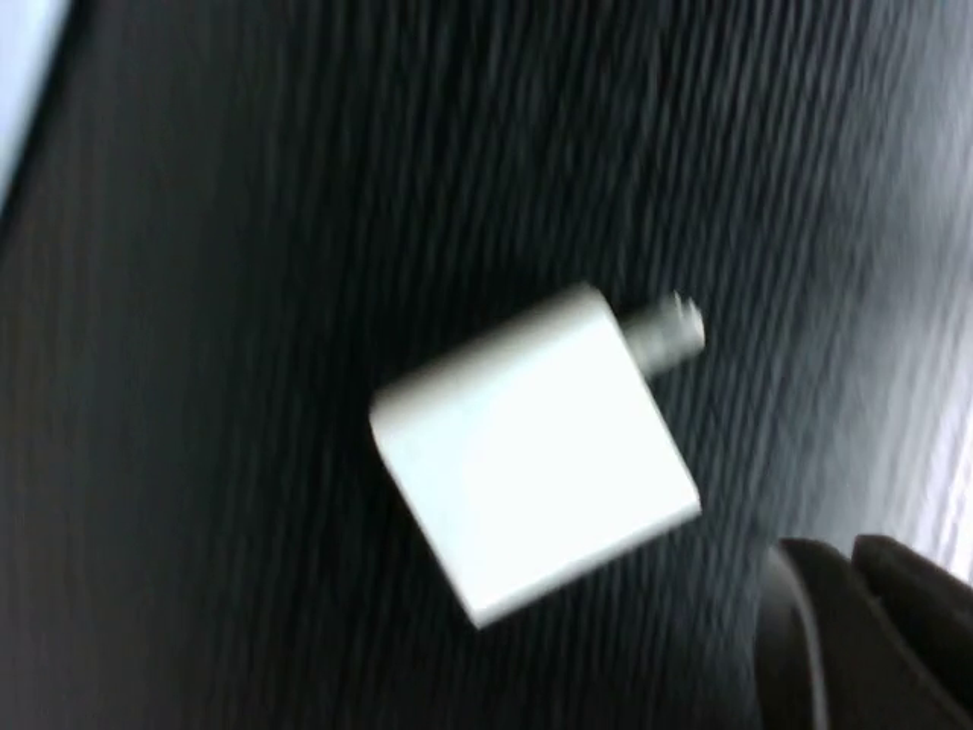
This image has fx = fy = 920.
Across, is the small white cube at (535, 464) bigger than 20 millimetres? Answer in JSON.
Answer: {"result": true}
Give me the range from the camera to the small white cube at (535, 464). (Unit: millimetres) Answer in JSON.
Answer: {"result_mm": 180}
